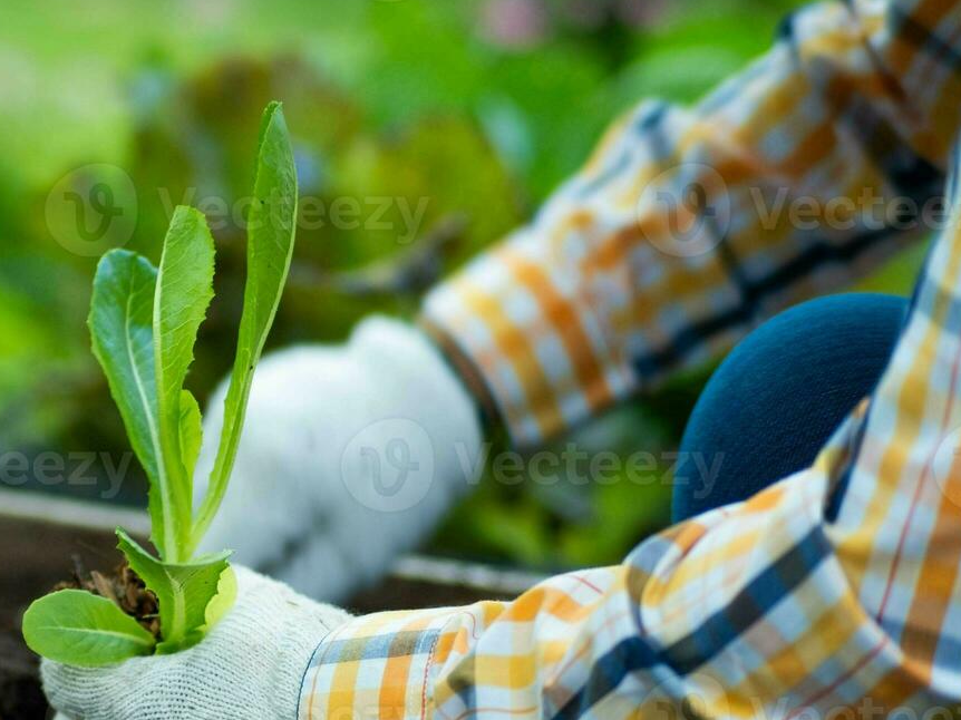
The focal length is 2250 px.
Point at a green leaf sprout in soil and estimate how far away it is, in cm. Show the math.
Pixel: (174, 421)
Opposite edges: (115, 662), (272, 107)
Apparent size = √((272 - 115)² + (662 - 107)²) = 577 px
Real size ≈ 20.1 cm
Depth = focal length · real size / apparent size = 2250 · 20.1 / 577 = 78.4 cm
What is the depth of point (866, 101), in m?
0.942
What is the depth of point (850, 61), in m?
0.935
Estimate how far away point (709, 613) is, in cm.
68.0
